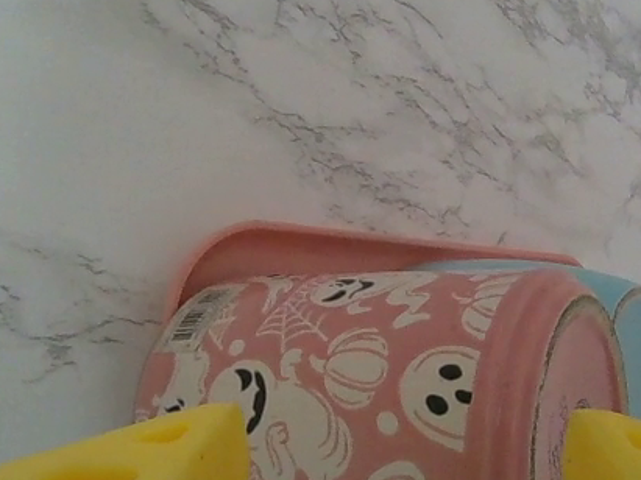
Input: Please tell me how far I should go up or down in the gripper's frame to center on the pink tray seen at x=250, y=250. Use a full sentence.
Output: The up/down move of the end effector in its own frame that lines it up with the pink tray seen at x=250, y=250 is 0.036 metres down.
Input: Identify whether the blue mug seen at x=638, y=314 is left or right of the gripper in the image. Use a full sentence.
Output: To grasp the blue mug seen at x=638, y=314, the jaws have to slide right.
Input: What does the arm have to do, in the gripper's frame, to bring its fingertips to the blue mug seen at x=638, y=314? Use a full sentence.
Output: The fingertips will meet the blue mug seen at x=638, y=314 after a gripper-frame move of 0.079 metres right, 0.051 metres down and 0.105 metres forward.
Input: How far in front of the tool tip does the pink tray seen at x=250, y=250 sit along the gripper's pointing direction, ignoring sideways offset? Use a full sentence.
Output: The approach depth from the fingertips to the pink tray is about 0.121 metres.
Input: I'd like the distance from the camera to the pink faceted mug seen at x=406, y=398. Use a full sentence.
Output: Seen from the camera, the pink faceted mug seen at x=406, y=398 lies at a depth of 0.125 metres.
